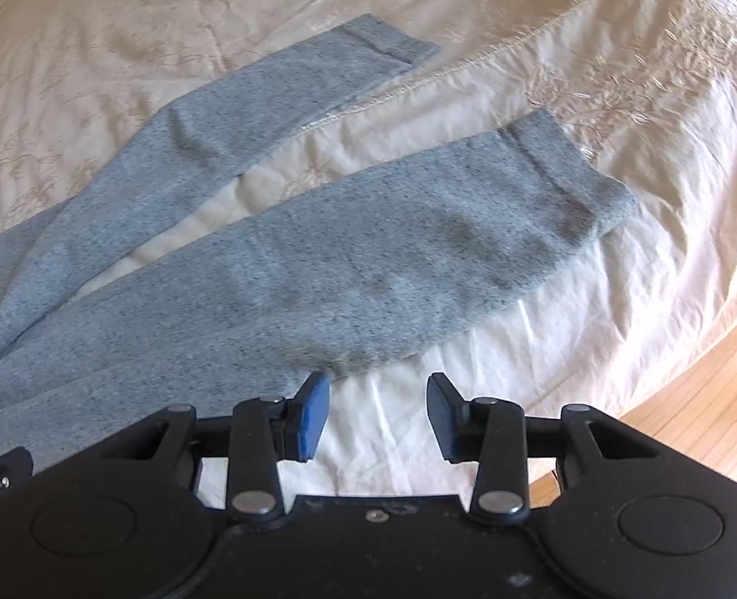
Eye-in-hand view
Could you estimate how far the spot at (193, 276) is from the camera? (Unit: mm) Return JSON.
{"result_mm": 323}

I want to know how far the spot at (633, 89) is from the camera. (Unit: mm) Return JSON.
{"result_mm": 326}

I'm wondering how far the spot at (170, 176) is from the spot at (625, 81). (Unit: mm) Return JSON.
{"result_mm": 477}

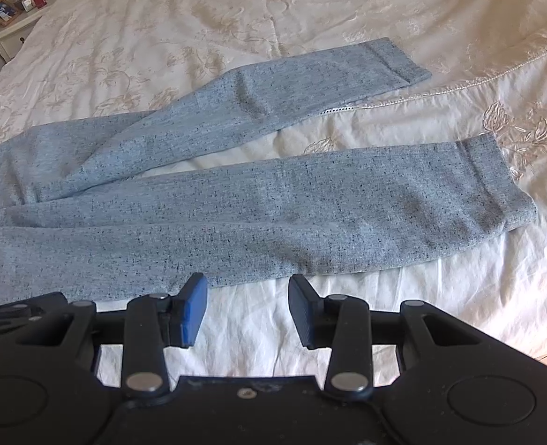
Could you estimate how far the spot at (302, 174) is from the camera? (Unit: mm) Return JSON.
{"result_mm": 416}

I want to know how far the spot at (269, 124) is from the camera. (Unit: mm) Return JSON.
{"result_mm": 470}

I'm wondering how far the spot at (236, 365) is from the spot at (108, 297). (Unit: mm) Return JSON.
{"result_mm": 159}

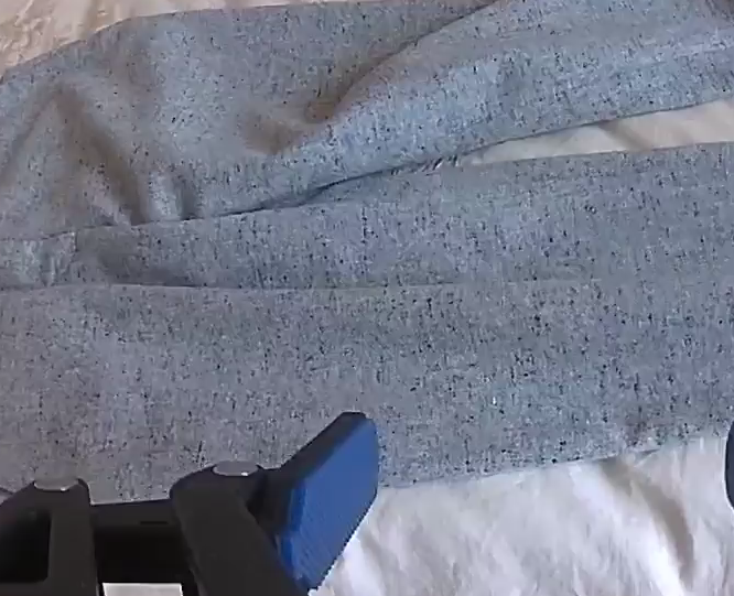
Could you estimate how far the spot at (20, 293) is from the camera? (Unit: mm) Return JSON.
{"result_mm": 455}

I want to know how far the spot at (399, 429) is from the camera. (Unit: mm) Return JSON.
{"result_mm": 366}

I'm wondering how far the spot at (20, 293) is from the spot at (304, 117). (Unit: mm) Return JSON.
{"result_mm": 199}

